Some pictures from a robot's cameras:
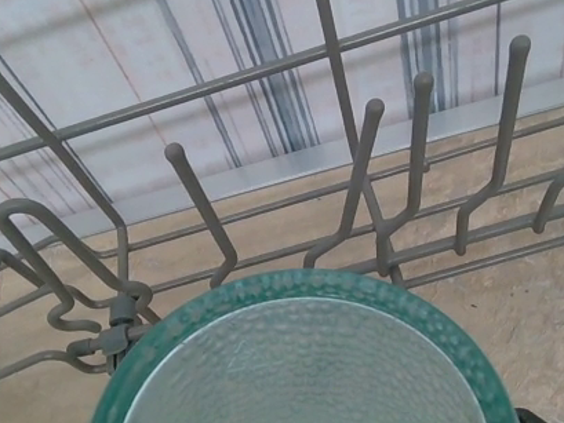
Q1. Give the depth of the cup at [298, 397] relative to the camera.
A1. around 7.4 centimeters

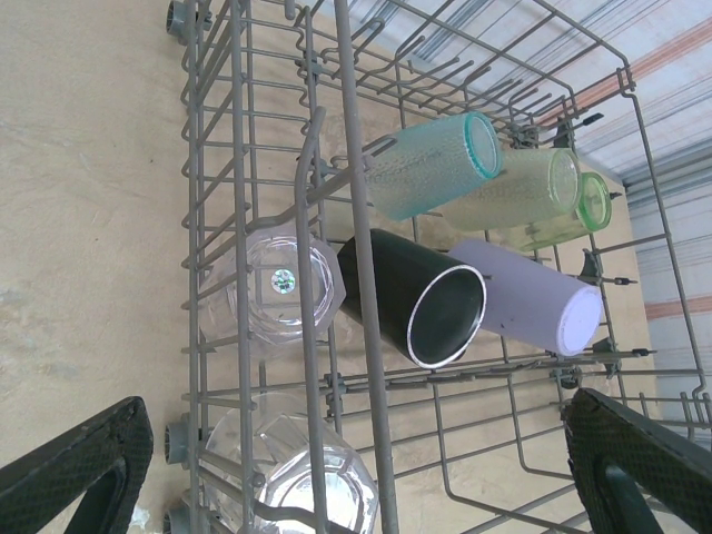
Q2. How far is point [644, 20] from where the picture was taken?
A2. around 53.1 centimeters

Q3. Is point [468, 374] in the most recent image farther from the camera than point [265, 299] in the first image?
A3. yes

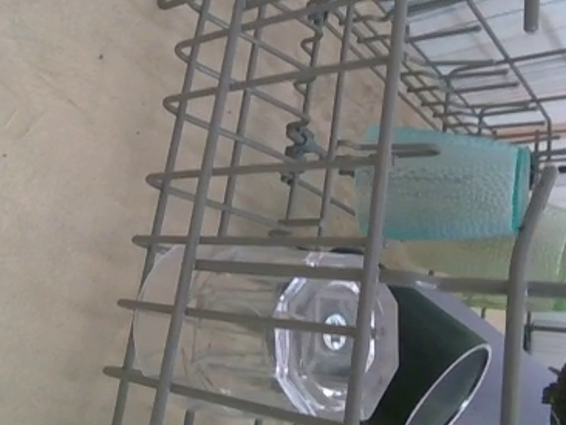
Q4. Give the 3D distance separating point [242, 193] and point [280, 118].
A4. around 6.7 centimeters

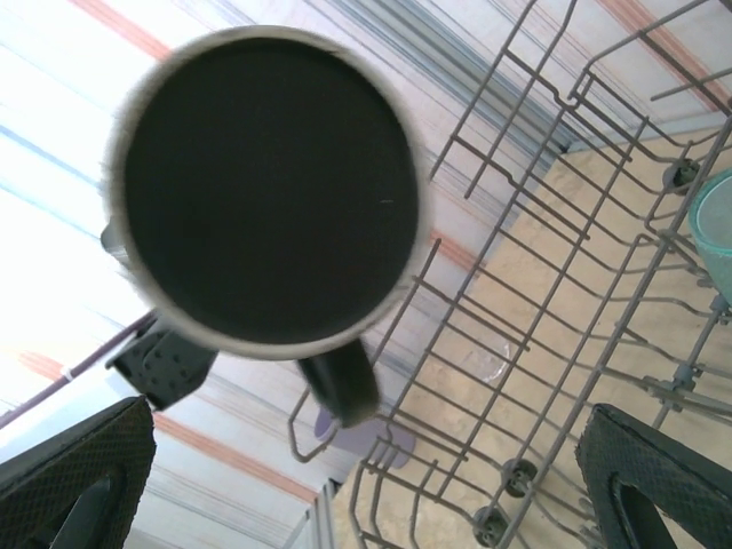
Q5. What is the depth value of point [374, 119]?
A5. around 11.7 centimeters

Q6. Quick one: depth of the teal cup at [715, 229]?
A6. around 22.1 centimeters

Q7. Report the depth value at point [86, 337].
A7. around 73.1 centimeters

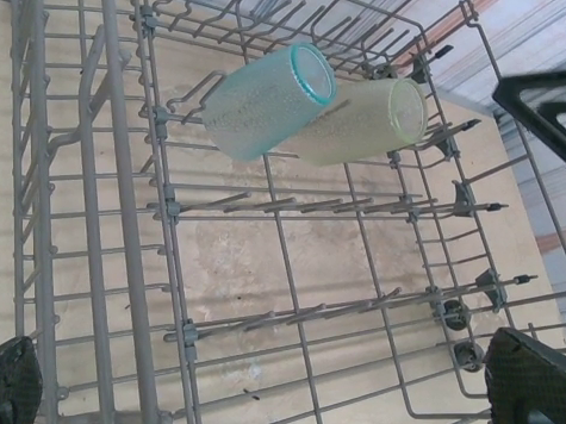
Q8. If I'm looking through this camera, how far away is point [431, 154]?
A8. around 70.2 centimeters

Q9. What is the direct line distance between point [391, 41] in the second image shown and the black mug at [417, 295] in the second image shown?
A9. around 41.9 centimeters

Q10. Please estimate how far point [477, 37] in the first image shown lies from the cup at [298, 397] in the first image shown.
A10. around 26.8 centimeters

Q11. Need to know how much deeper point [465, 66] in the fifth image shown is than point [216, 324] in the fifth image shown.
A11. around 37.9 centimeters

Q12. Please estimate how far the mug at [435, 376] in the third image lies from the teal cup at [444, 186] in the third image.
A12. around 11.9 centimeters

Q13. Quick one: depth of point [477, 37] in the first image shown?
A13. around 29.1 centimeters

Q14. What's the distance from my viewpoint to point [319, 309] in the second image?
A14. around 24.1 centimeters

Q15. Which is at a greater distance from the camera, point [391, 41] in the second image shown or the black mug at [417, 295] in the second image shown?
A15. point [391, 41] in the second image shown

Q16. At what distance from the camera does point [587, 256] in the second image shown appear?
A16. around 54.2 centimeters

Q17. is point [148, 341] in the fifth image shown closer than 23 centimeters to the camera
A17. yes

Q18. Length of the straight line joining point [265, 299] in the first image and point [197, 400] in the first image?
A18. around 1.7 centimeters

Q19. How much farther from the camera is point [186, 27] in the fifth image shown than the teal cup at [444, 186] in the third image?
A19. 12.8 centimeters

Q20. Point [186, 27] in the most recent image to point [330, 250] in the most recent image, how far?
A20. around 29.0 centimeters

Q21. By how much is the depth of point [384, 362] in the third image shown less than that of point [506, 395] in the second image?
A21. 25.8 centimeters

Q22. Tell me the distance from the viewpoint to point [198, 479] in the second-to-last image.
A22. around 80.1 centimeters

